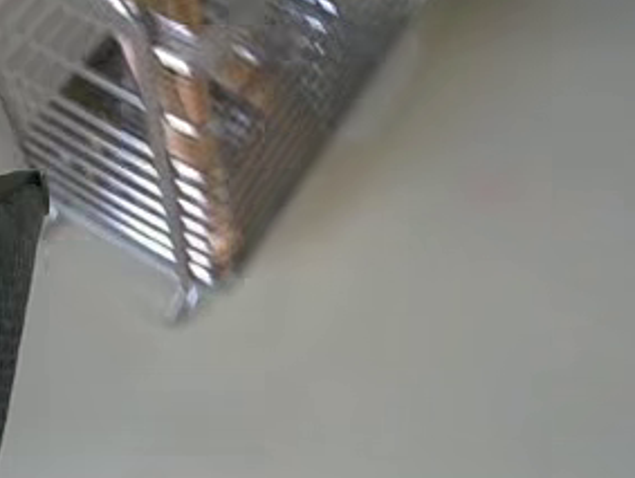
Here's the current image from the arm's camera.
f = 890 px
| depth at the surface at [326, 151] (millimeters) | 296 |
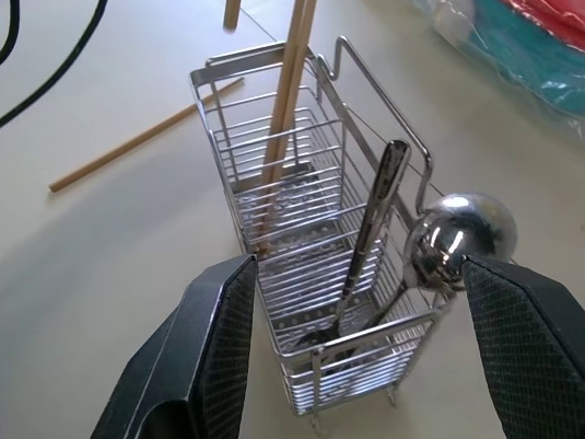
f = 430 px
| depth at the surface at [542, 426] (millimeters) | 66 |
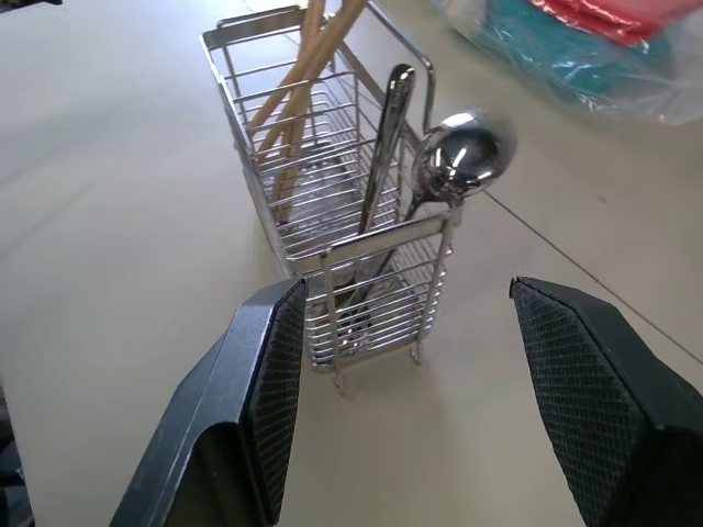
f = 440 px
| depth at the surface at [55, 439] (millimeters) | 272 |
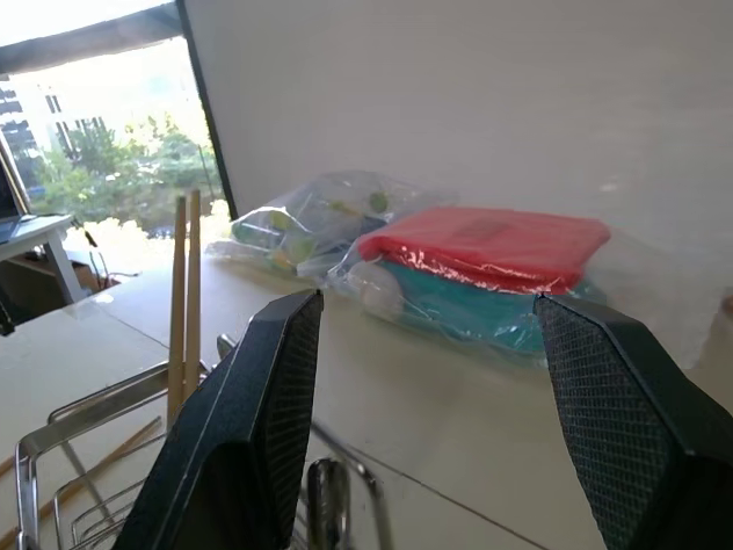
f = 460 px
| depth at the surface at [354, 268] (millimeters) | 498 |
